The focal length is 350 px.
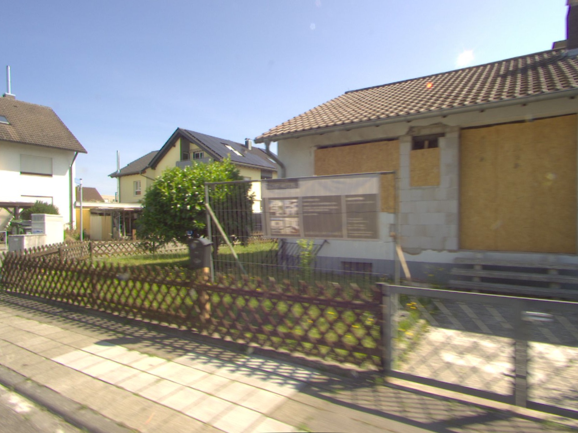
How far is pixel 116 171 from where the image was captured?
44.5 metres

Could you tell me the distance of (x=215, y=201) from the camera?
8.34 metres

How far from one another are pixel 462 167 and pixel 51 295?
836 centimetres

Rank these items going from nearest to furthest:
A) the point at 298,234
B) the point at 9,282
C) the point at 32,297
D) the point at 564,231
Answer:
the point at 298,234
the point at 564,231
the point at 32,297
the point at 9,282

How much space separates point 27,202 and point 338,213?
26.0m

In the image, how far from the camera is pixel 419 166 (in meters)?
7.60

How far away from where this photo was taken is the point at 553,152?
651cm

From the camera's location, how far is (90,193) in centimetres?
6605

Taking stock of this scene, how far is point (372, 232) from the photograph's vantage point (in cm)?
487

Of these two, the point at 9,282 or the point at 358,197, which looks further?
the point at 9,282

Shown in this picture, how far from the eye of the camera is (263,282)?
23.6 ft

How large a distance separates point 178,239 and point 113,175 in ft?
130

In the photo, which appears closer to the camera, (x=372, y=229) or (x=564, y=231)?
(x=372, y=229)

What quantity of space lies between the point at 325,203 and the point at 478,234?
399cm

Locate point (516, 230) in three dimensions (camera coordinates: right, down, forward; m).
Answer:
(4.51, 0.27, 6.85)

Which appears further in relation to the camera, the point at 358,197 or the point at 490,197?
the point at 490,197

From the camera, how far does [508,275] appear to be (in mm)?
6029

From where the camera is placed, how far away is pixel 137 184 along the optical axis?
42551 millimetres

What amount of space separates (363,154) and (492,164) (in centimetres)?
271

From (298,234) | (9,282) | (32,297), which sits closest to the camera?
(298,234)

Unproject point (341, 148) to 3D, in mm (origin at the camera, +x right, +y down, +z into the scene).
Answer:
(1295, -1578, 8598)

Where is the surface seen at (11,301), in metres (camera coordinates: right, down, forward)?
(-5.02, 1.49, 6.60)

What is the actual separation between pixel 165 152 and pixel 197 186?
34.1 m
